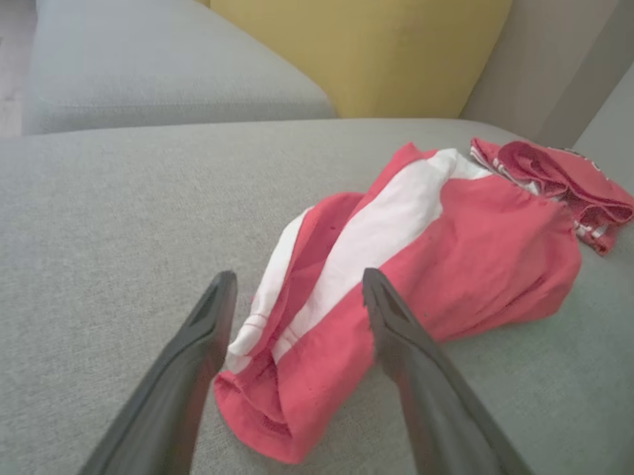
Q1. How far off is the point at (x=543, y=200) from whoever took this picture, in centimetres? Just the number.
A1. 26.3

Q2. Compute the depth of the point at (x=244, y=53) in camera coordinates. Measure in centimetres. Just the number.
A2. 73.0

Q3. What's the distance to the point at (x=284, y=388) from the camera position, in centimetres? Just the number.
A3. 13.1

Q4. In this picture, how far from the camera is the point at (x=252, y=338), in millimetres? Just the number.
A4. 130

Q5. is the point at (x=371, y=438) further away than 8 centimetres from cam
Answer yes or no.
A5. yes

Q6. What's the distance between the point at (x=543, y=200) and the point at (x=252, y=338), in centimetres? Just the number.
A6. 25.5

